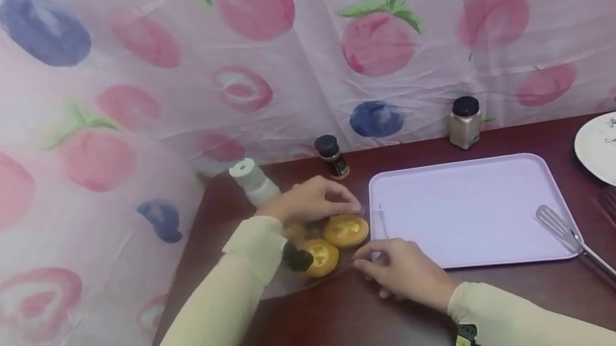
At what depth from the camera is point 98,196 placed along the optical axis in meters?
0.542

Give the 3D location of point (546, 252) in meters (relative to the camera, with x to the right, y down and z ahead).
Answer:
(0.337, 0.125, 0.438)

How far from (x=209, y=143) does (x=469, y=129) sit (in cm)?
50.3

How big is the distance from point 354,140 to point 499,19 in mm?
329

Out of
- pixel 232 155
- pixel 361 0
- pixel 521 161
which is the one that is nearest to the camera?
pixel 361 0

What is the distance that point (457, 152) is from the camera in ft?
2.285

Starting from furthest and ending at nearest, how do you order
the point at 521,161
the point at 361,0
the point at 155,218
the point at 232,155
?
the point at 232,155, the point at 155,218, the point at 521,161, the point at 361,0

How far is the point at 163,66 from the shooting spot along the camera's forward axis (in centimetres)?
58.8

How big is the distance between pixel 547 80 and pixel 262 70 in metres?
0.465

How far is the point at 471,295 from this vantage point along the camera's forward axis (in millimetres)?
336

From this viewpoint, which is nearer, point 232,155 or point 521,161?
point 521,161

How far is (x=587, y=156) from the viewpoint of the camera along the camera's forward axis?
19.62 inches

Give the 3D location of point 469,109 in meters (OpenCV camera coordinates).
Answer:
(0.275, -0.123, 0.561)

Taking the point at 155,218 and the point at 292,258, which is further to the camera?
the point at 155,218

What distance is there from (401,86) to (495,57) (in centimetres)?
15.0

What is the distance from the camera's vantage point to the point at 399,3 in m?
0.451

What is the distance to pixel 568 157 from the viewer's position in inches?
22.16

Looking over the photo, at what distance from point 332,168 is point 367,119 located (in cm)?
12.2

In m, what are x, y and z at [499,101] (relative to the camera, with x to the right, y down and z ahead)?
(0.339, -0.142, 0.574)

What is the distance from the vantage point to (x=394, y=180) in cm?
60.5

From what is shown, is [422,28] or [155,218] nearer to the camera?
[422,28]

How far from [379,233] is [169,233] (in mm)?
384

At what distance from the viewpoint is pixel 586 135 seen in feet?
1.733
